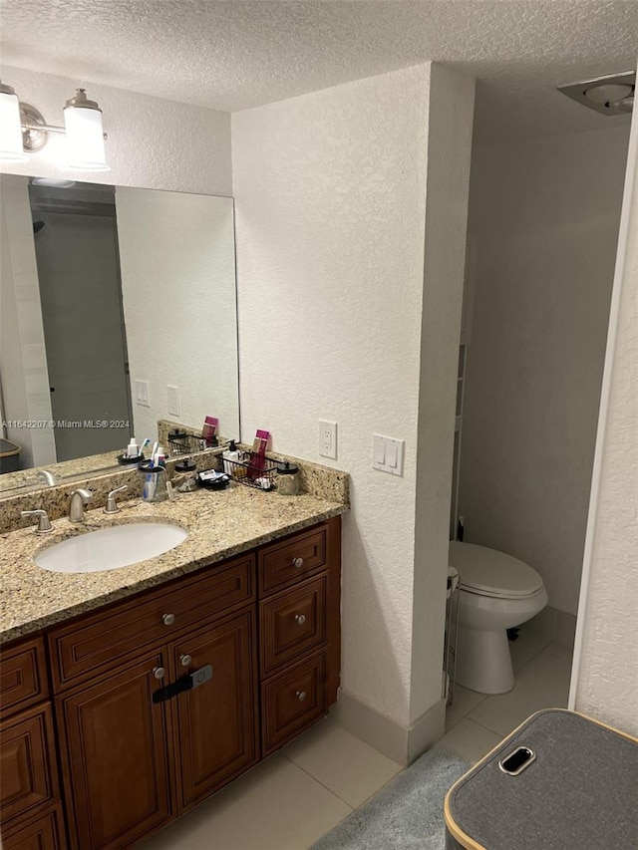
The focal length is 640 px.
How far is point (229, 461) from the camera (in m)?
2.365
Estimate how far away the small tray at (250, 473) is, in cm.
229.3
